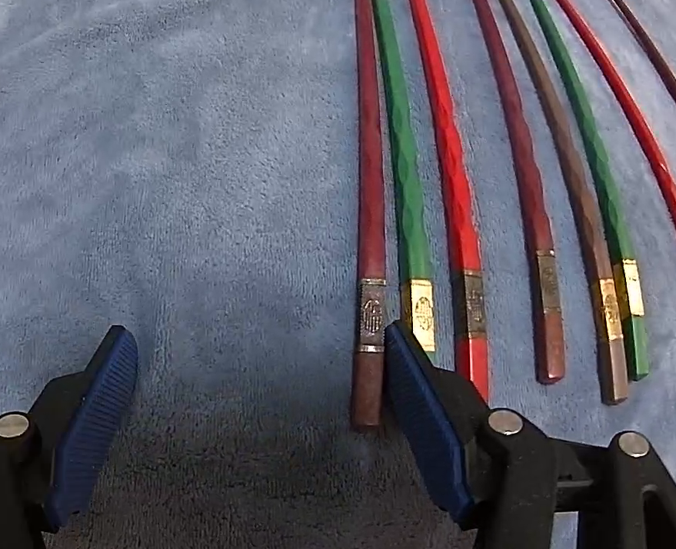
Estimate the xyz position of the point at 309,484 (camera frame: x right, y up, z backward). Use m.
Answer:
(-0.005, -0.053, -0.110)

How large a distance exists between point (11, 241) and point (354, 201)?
104mm

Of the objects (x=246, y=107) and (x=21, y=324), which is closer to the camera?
(x=21, y=324)

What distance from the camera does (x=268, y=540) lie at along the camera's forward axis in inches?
4.09

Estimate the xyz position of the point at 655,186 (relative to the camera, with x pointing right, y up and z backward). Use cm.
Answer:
(13.5, 3.0, -16.4)

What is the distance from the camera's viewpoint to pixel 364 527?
0.356ft

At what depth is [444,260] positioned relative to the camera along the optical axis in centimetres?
13.7

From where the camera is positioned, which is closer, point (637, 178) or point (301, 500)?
point (301, 500)

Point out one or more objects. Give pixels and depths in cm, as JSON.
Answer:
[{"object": "green chopstick", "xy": [396, 136], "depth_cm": 14.7}]

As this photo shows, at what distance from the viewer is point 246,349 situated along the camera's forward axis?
11.9 centimetres

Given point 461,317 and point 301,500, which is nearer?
point 301,500

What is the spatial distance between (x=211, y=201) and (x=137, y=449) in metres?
0.071

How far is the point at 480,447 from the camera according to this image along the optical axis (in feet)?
0.262

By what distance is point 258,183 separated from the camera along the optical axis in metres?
0.134

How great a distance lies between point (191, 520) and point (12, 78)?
160mm

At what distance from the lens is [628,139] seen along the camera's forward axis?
6.70 inches

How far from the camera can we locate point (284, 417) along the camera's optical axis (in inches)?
4.52

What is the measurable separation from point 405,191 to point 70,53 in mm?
130
